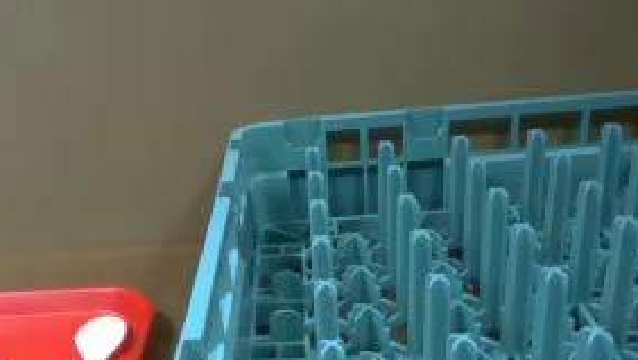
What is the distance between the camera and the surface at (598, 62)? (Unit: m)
0.589 m, roughly.
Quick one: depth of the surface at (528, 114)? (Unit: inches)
Around 23.4 in.
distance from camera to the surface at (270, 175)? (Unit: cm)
About 59.5 cm.
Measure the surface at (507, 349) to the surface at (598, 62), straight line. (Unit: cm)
Approximately 26.7 cm.
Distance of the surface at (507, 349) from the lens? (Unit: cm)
Roughly 42.1 cm from the viewpoint.
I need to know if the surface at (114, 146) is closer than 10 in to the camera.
no
